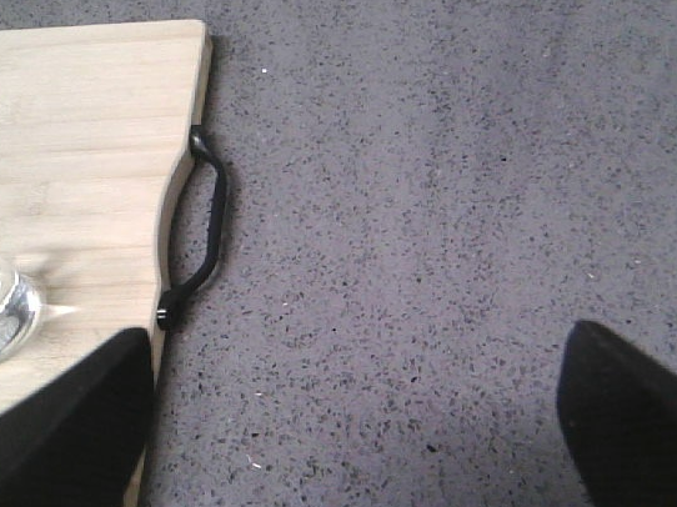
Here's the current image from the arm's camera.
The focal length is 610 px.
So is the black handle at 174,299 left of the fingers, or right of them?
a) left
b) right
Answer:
a
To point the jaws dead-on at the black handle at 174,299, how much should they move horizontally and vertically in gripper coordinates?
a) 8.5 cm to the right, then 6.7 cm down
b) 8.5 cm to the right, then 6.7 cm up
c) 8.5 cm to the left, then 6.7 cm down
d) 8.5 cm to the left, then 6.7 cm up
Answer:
c
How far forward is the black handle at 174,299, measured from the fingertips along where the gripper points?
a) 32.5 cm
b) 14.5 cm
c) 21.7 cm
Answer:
b
